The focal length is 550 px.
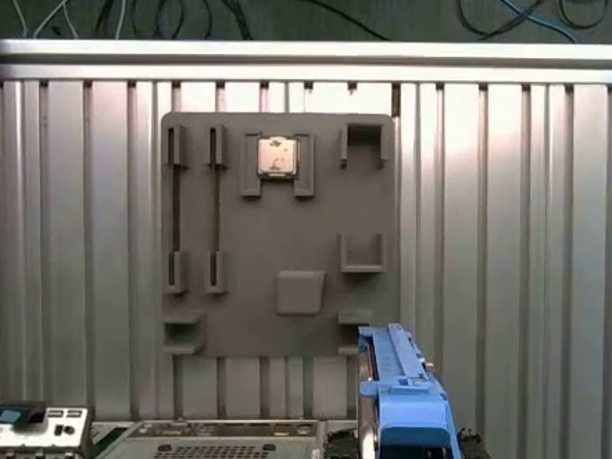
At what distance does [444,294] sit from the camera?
1.617 feet

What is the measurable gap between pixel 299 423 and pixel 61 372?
0.736ft

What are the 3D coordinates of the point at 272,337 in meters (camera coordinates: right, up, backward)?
(-0.029, -0.098, -0.496)

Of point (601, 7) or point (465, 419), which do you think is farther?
point (601, 7)

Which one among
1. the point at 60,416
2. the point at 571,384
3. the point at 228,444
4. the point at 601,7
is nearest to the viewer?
the point at 60,416

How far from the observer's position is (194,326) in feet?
1.583

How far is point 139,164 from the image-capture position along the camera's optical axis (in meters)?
0.517

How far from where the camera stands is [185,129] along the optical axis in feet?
1.630

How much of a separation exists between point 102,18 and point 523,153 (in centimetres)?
122.3

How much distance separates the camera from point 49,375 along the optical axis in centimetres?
51.9

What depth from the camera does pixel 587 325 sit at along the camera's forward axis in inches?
18.97

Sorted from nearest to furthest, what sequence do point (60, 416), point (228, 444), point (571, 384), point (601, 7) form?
point (60, 416) < point (228, 444) < point (571, 384) < point (601, 7)

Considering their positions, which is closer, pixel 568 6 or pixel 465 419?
pixel 465 419

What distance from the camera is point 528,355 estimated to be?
48.6cm

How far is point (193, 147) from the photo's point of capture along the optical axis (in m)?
0.499

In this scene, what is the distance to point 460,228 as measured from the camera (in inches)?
19.45

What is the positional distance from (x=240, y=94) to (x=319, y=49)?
0.083 m

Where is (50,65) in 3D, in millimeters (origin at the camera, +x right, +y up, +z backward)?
(-229, 147, -524)

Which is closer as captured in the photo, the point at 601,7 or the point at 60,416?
the point at 60,416

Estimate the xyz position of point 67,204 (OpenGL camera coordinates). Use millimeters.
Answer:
(-215, 22, -521)

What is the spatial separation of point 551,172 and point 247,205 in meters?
0.279

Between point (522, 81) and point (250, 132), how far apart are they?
0.251 m

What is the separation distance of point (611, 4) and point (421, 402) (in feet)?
4.917
